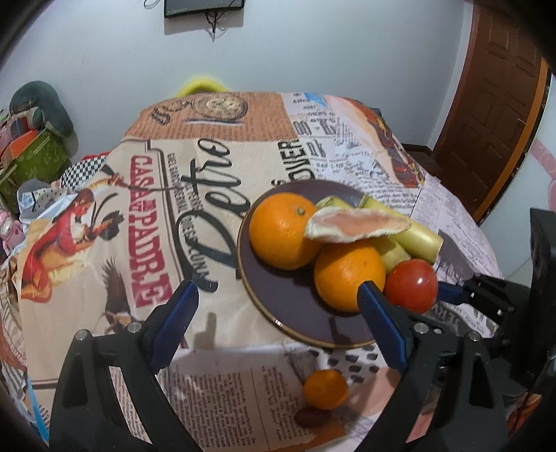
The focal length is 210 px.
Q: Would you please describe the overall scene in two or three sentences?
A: A table covered with a busy printed cloth holds a dark round dish filled with orange and other fruit-like items, and a couple of small items sit beside it. Black gripper parts reach in from the bottom and right edges. Behind the table are a pale wall, a brown door and some clutter on the left.
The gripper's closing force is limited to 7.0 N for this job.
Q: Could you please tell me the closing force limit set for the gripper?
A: The closing force limit is 7.0 N.
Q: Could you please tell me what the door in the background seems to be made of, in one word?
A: Wood
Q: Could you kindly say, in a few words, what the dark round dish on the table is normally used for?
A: Holding or serving food
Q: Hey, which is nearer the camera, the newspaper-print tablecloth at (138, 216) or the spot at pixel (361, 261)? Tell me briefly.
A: The spot at pixel (361, 261) is nearer the lens.
